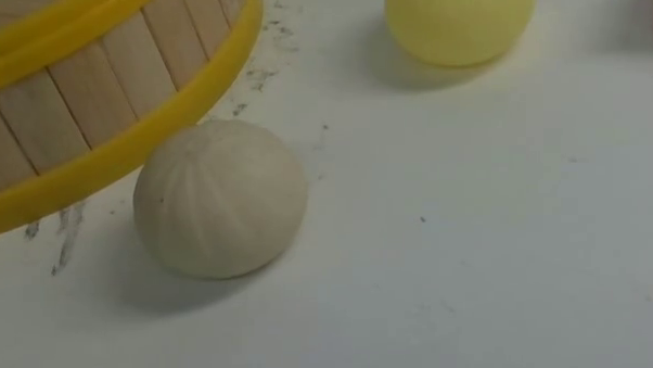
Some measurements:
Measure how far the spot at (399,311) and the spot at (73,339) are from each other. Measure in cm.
10.2cm
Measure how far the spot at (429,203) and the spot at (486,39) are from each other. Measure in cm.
6.7cm
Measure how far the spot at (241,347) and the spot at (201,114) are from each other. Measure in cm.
11.0cm
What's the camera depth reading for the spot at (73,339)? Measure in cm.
31.4cm
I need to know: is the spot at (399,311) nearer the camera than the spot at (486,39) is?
yes
